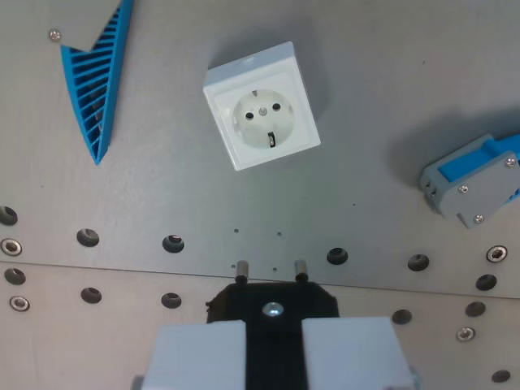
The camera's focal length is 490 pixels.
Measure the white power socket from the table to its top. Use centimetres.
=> 5.0 cm
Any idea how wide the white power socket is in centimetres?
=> 6.0 cm
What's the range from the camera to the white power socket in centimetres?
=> 32.6 cm
